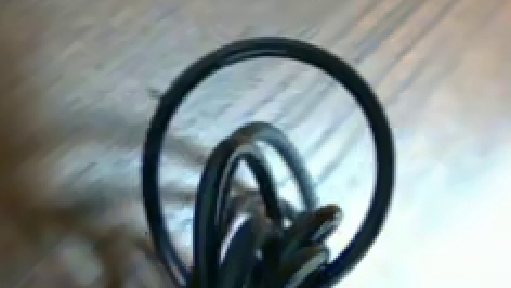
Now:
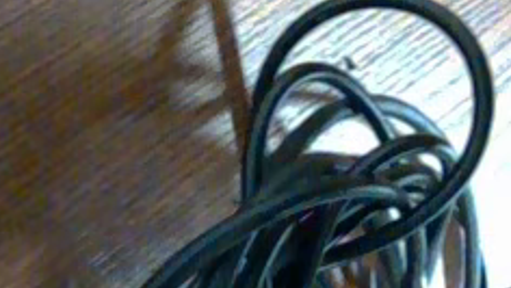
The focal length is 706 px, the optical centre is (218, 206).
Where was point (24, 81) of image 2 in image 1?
out of view
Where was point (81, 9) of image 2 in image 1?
out of view
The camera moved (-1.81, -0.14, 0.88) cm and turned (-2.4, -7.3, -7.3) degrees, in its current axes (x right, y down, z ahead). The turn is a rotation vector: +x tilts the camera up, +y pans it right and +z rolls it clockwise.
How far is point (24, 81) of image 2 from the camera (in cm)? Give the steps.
In image 1: out of view, so can't triangulate
Depth by eye ≈ 11.4 cm
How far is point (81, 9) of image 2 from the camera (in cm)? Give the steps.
In image 1: out of view, so can't triangulate
Depth by eye ≈ 11.8 cm
